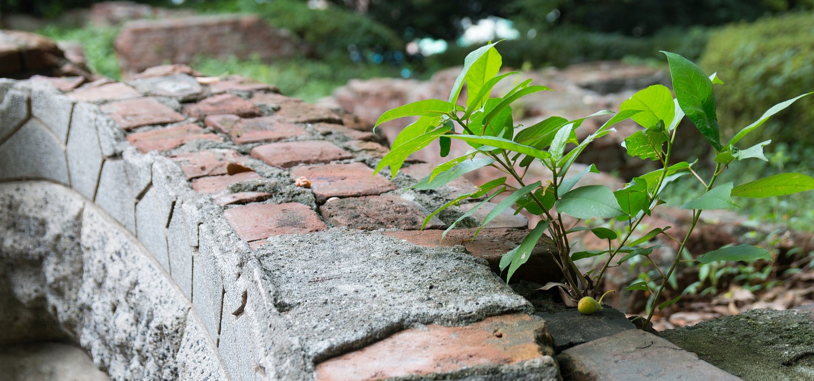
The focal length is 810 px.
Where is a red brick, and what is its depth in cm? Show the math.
Position in the image: (492, 249)
Edge pixels: (385, 231), (556, 264)
Size in the image = sqrt((556 - 385)^2 + (264 - 231)^2) = 174 px
Physical size ≈ 20.4 cm
Depth = focal length * physical size / size in the image = 810 * 20.4 / 174 = 95.0 cm
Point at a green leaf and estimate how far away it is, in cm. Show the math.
Position in the image: (502, 144)
Edge pixels: (450, 135), (550, 155)
Size in the image = sqrt((550 - 450)^2 + (155 - 135)^2) = 102 px
Physical size ≈ 9.6 cm
Depth = focal length * physical size / size in the image = 810 * 9.6 / 102 = 76.2 cm
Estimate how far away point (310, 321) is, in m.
0.772
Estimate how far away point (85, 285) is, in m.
1.322
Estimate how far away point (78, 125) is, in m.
1.308
